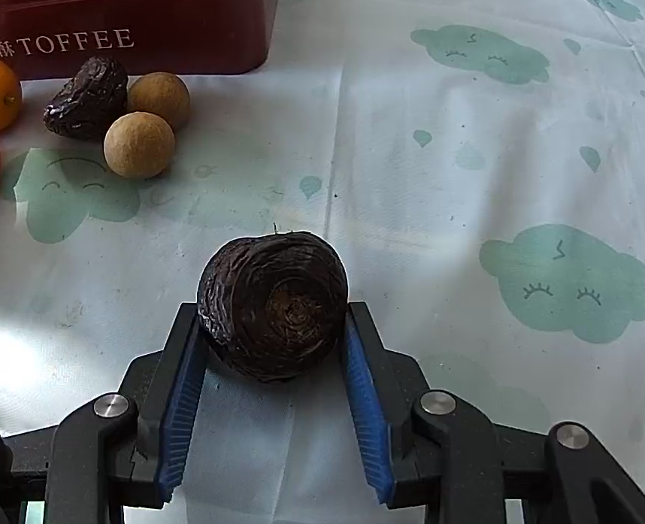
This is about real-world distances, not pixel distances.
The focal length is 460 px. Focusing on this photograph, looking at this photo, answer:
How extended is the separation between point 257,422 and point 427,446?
0.184 feet

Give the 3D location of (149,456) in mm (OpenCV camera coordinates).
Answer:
(-28, 34, 71)

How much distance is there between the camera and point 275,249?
0.365 ft

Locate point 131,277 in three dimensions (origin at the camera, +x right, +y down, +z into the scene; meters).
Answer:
(-0.060, 0.006, 0.137)

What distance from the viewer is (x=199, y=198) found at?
0.503ft

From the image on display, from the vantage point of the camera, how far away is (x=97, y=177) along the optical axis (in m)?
0.155

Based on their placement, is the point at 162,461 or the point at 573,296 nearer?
the point at 162,461

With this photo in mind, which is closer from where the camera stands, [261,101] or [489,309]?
[489,309]

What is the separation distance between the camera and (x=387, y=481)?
7.2 cm

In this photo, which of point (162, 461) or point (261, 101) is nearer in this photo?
point (162, 461)

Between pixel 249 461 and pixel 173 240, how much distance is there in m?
0.074

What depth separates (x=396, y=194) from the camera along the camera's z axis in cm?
15.8

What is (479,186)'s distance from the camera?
0.162 meters

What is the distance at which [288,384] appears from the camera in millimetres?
125

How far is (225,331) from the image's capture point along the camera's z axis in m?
0.106

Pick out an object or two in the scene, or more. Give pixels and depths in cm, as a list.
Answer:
- cloud-print tablecloth (538, 140): 17.6 cm
- dark wrinkled fruit (273, 306): 10.9 cm

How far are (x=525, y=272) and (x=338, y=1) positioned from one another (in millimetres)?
172

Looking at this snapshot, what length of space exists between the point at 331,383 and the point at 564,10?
0.272m
